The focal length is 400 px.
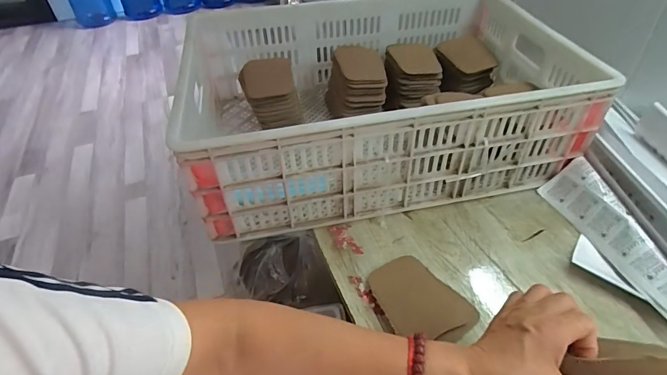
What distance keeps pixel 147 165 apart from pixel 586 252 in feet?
5.783

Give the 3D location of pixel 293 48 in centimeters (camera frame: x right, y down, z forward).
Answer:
(-8.6, -29.4, 83.2)

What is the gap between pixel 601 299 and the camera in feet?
1.647

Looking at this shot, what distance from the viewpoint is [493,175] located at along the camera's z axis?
0.620 meters

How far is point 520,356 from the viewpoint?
30.8 cm

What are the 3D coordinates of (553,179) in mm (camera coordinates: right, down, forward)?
(358, -12, 637)

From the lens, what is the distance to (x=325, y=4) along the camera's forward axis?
78.4 cm

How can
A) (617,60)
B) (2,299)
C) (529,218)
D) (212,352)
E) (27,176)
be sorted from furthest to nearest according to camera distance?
(27,176)
(617,60)
(529,218)
(212,352)
(2,299)

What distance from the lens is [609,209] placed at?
0.556 m

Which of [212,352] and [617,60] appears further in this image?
[617,60]

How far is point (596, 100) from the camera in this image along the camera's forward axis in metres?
0.546

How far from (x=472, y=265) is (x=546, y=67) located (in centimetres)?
38.0

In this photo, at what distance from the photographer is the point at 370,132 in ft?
1.639

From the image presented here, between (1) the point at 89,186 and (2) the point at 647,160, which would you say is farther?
(1) the point at 89,186

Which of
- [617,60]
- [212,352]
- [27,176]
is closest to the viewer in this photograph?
[212,352]

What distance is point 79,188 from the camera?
181.8cm

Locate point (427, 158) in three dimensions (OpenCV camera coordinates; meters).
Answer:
(0.133, -0.041, 0.556)

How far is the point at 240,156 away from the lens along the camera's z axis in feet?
1.585

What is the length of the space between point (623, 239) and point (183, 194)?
136.4 cm

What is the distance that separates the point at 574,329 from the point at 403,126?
285 mm

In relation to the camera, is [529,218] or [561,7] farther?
[561,7]

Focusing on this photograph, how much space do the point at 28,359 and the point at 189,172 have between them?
0.312 metres

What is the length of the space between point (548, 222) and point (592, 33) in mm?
823
